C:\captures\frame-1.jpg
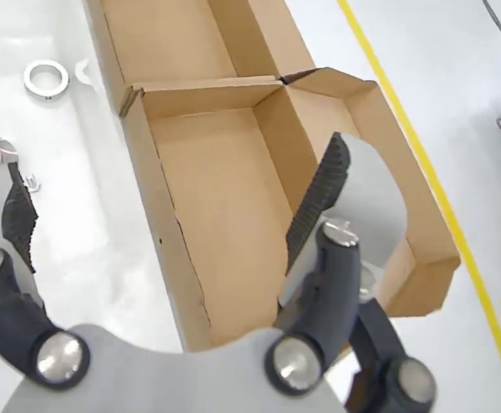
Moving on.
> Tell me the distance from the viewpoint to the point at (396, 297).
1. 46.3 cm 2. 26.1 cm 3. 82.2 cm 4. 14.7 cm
1.
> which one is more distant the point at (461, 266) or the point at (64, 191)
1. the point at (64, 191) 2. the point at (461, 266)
2.
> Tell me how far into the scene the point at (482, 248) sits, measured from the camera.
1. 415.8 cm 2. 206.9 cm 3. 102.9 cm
2.
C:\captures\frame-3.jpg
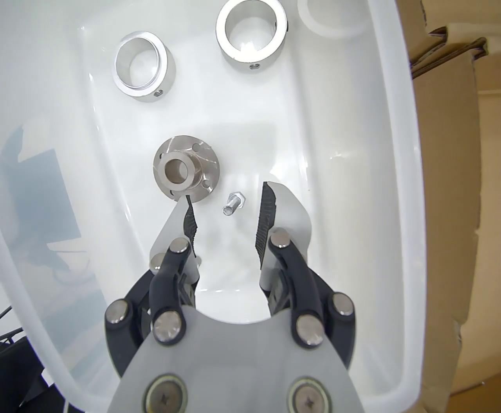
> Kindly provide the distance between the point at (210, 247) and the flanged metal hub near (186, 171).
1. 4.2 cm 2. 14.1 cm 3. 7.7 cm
3.
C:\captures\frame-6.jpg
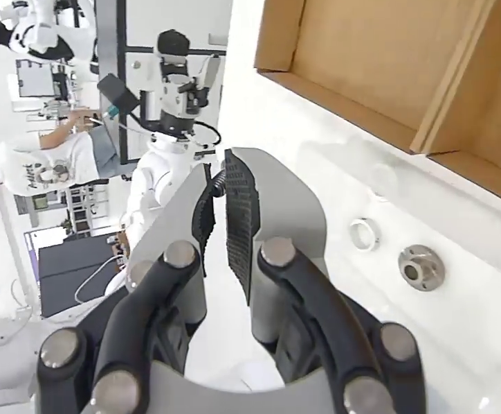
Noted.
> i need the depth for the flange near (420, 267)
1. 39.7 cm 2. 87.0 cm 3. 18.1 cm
1.
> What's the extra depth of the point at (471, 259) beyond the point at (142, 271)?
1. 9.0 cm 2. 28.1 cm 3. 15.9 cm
2.
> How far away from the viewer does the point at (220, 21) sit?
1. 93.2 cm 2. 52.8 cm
1.
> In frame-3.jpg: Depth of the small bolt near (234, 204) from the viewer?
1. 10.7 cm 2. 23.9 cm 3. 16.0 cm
3.
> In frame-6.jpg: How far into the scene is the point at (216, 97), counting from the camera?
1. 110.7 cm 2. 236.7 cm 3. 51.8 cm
1.
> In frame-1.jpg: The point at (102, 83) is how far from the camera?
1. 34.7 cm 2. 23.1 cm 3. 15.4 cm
1.
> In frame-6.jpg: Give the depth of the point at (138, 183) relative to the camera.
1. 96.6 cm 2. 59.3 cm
2.
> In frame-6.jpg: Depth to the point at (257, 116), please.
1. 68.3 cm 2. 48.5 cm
1.
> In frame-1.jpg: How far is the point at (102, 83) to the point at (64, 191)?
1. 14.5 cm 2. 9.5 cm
1.
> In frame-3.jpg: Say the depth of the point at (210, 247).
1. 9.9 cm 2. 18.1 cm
2.
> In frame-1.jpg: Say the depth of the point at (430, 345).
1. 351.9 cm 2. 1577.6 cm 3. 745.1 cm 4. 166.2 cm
4.
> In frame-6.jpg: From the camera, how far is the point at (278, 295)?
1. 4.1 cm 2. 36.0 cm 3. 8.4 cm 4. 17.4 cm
3.
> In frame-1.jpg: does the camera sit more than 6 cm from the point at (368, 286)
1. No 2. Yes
2.
